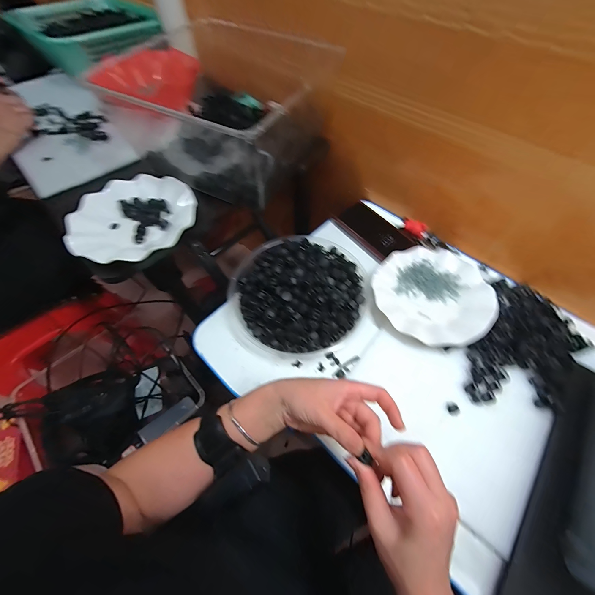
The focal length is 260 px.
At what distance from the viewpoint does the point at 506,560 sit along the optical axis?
0.963 ft

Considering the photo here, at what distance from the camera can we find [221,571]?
326 millimetres

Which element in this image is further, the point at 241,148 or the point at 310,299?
the point at 241,148

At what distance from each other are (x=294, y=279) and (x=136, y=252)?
0.769ft

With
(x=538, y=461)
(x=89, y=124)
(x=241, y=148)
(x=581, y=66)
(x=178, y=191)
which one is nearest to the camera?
(x=581, y=66)

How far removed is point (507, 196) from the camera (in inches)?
16.58

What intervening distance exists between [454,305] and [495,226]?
0.159 metres

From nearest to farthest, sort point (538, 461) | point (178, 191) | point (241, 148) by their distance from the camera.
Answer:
1. point (538, 461)
2. point (178, 191)
3. point (241, 148)

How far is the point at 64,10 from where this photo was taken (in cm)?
74.0

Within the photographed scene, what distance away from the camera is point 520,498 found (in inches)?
12.71

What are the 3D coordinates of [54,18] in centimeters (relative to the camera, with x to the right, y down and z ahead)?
(-67.4, -77.3, 73.3)

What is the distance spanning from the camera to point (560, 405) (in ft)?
1.203

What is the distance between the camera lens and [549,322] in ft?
1.381

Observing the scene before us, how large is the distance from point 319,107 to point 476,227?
366mm

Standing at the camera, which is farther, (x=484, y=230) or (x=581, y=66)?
(x=484, y=230)

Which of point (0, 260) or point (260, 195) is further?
point (0, 260)

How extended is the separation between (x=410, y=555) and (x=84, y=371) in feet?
2.424

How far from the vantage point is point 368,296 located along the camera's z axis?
44.8cm

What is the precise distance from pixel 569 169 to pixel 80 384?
3.097 feet

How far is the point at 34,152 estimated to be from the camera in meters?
0.524

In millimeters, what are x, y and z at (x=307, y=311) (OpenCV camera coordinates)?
(16, 22, 415)

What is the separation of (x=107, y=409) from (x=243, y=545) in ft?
1.318

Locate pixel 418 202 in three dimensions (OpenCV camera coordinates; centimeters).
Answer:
(24.2, -19.1, 52.9)
